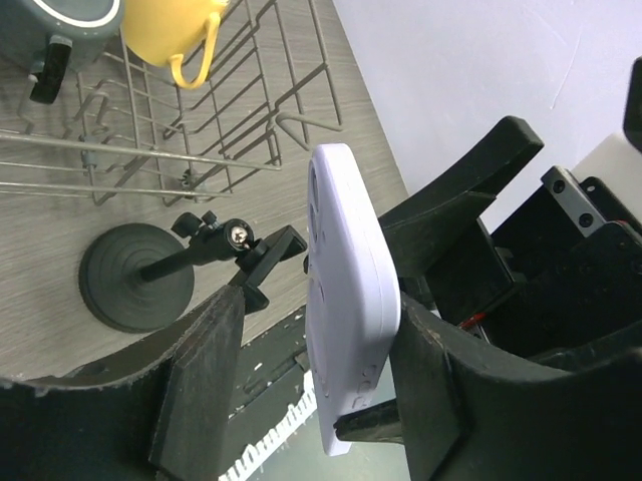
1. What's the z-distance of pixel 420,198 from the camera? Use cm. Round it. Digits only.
19
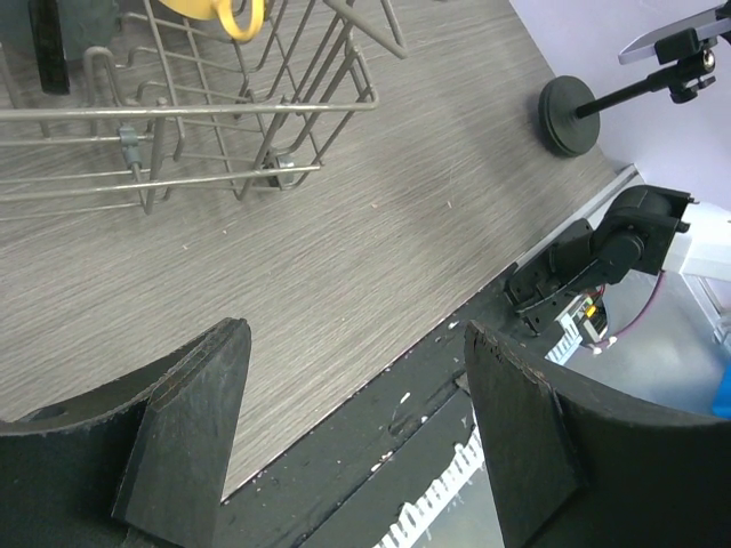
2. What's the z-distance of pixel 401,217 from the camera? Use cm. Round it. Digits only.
46
